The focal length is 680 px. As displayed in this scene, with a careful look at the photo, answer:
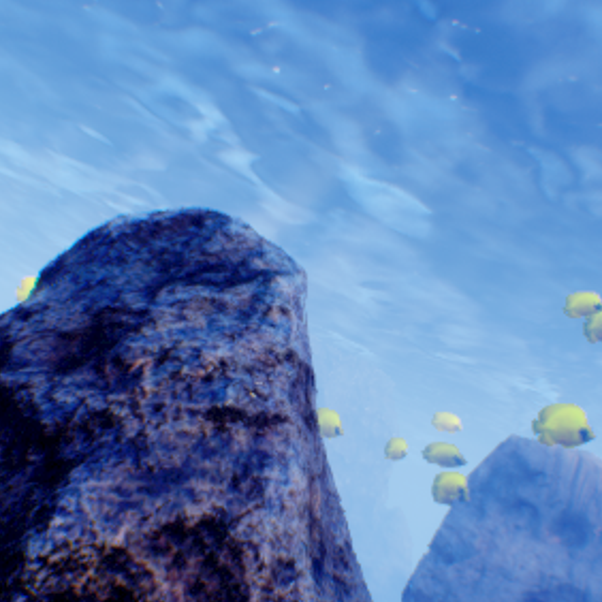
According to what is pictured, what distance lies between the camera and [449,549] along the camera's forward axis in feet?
30.8

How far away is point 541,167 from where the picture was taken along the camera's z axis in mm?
14926

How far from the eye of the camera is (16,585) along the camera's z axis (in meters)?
1.50

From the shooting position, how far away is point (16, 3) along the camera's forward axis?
17.4m

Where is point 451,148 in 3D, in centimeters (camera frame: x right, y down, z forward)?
(342, -333, 1562)

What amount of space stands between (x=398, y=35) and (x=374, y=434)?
26065mm

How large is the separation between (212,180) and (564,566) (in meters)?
17.0

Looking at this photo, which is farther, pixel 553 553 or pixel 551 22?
pixel 551 22

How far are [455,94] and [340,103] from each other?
9.46 ft

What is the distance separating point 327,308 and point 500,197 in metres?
15.1

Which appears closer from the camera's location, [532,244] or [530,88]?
[530,88]

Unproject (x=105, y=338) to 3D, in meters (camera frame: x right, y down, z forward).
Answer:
(-0.60, 0.13, 2.15)

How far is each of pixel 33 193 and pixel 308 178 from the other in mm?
16979

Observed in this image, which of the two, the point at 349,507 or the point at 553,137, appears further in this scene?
the point at 349,507

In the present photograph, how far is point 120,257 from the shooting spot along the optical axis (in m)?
2.53

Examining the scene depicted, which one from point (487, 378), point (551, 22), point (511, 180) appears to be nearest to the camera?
point (551, 22)

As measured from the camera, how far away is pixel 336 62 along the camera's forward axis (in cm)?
1450

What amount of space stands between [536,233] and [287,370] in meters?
16.7

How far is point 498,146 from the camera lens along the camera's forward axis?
14.8m

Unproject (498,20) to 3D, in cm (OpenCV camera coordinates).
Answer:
(330, -457, 1172)

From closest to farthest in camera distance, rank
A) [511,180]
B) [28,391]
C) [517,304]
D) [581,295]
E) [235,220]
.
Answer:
1. [28,391]
2. [235,220]
3. [581,295]
4. [511,180]
5. [517,304]

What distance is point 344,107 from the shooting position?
15.8m

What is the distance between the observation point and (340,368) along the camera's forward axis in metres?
37.0
